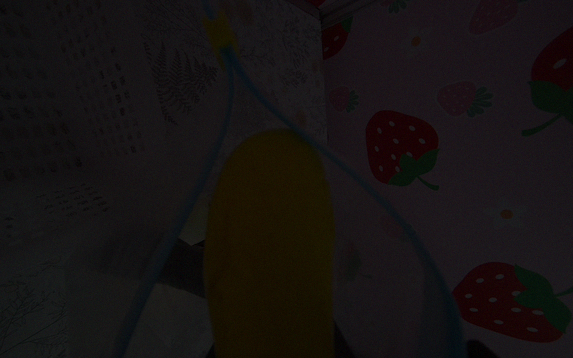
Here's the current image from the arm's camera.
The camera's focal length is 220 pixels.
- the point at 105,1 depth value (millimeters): 172
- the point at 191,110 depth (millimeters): 322
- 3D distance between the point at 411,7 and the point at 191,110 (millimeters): 529
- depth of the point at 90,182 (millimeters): 233
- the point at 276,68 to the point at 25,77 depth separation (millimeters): 261
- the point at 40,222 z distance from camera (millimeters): 164
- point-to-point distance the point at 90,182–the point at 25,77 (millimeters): 100
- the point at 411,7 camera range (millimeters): 520
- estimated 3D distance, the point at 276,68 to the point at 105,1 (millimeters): 323
